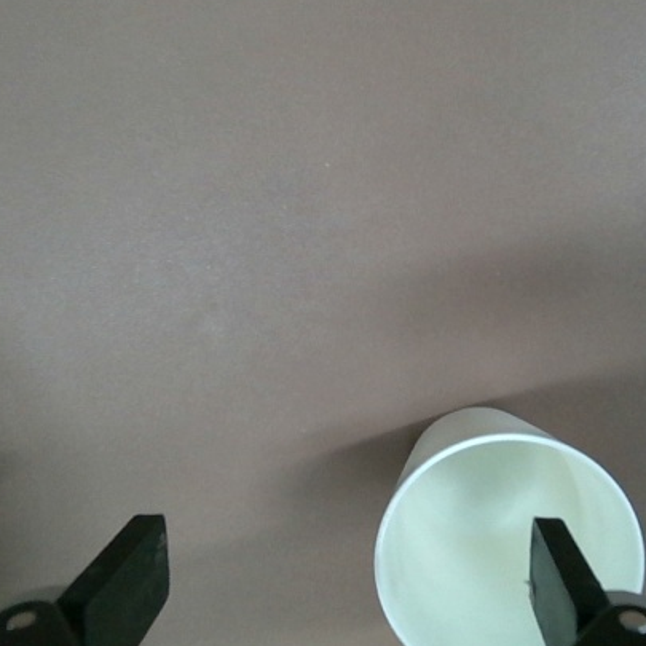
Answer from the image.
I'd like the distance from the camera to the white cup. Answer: 25.5 centimeters.
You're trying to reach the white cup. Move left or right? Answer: Right.
